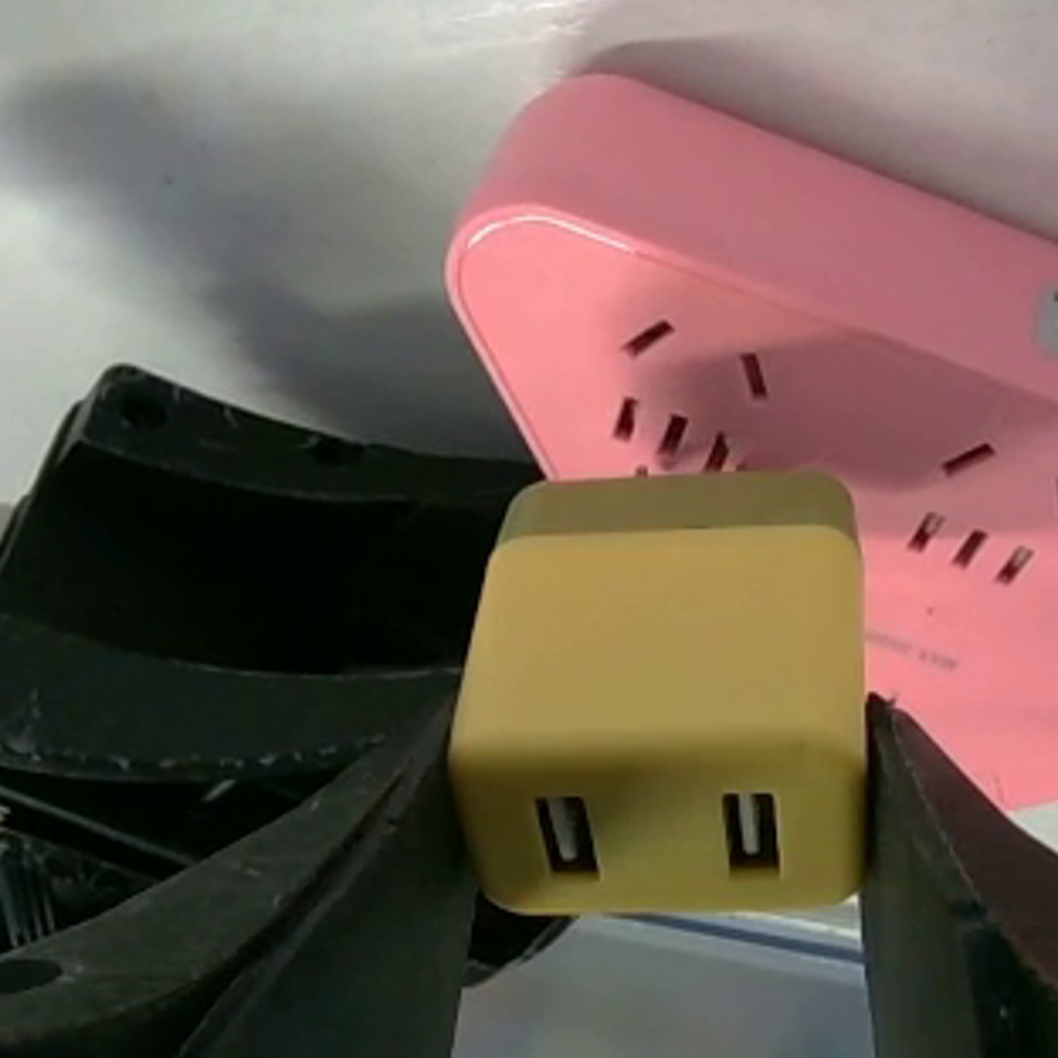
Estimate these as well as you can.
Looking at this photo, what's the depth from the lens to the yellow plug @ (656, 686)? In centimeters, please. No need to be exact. about 13 cm
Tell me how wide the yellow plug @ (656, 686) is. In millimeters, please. about 39 mm
